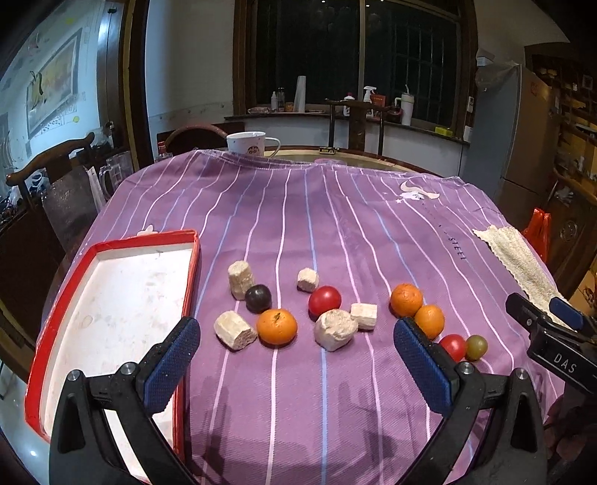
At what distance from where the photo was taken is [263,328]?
0.611 ft

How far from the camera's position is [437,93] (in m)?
1.28

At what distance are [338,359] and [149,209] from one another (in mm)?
400

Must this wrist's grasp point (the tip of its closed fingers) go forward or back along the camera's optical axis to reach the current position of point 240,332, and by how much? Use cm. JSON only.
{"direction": "forward", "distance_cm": 5.1}

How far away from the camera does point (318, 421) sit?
0.14 m

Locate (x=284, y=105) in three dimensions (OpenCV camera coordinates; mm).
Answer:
(-89, -1032, 1388)

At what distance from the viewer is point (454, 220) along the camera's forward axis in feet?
1.20

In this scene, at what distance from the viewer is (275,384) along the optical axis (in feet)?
0.54

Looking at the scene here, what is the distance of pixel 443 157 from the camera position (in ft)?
4.77

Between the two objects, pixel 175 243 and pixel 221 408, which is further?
pixel 175 243

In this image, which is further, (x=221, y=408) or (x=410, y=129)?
(x=410, y=129)

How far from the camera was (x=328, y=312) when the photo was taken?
0.629 ft

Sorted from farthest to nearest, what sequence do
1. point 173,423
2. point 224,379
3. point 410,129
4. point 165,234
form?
point 410,129 > point 165,234 > point 224,379 > point 173,423

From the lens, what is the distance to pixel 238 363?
17.8cm

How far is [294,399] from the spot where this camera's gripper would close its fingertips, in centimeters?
8.5

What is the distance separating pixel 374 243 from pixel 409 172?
0.39 metres

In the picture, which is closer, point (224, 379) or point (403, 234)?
point (224, 379)

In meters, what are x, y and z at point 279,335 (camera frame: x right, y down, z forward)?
(-0.015, 0.071, 0.183)

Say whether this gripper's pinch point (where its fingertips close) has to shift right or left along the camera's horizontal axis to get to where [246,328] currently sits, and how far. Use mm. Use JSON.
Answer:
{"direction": "left", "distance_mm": 43}

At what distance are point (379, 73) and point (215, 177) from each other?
1.59 meters

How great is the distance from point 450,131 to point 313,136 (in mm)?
1107

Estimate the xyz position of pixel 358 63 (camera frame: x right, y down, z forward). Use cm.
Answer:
(45.0, -136.9, 121.7)

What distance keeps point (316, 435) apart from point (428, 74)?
84.15 inches

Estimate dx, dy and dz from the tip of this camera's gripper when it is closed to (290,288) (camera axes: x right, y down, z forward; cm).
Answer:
(-0.8, 0.6, 12.0)

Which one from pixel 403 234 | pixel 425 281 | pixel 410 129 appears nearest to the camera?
pixel 425 281

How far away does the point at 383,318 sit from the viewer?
21.3cm

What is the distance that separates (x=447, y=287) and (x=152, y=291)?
0.37m
